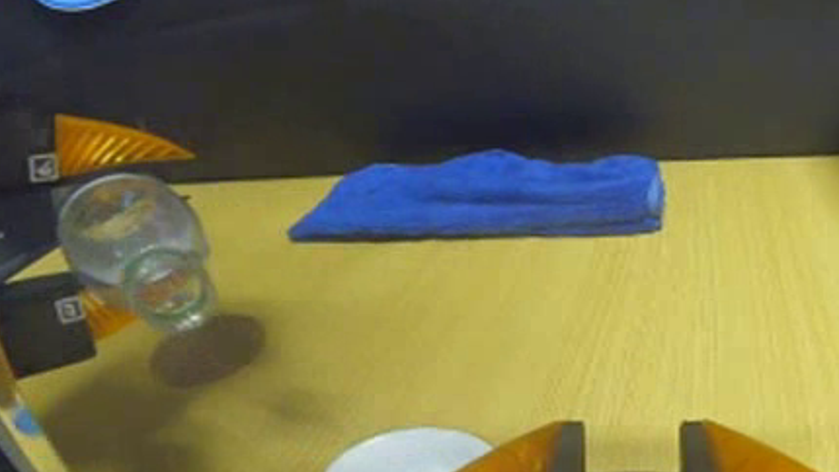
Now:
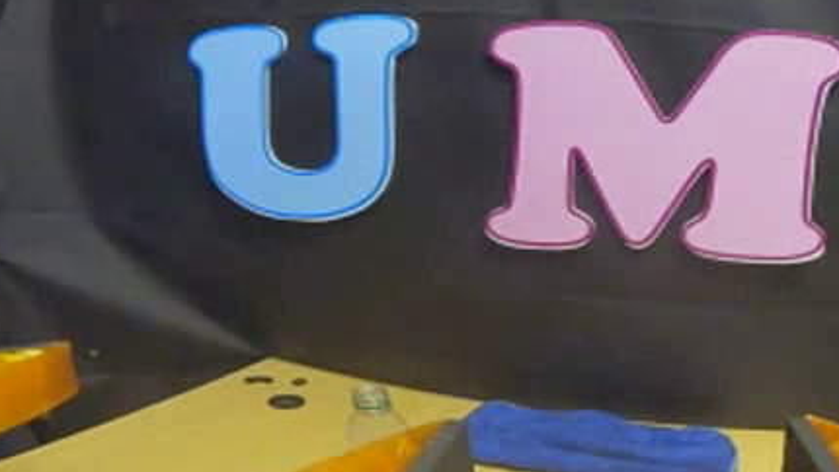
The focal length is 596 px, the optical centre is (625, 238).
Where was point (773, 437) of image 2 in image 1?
[726, 167]
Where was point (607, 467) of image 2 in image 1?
[486, 214]
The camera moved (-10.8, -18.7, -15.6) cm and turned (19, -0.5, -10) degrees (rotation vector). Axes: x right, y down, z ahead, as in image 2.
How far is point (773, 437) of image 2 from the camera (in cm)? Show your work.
Match in image 1: (726, 167)
Lens distortion: too large to triangulate
Depth by eye ≈ 73.1 cm
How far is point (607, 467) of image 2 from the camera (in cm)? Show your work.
Match in image 1: (486, 214)
Lens distortion: too large to triangulate
Depth by eye ≈ 66.7 cm
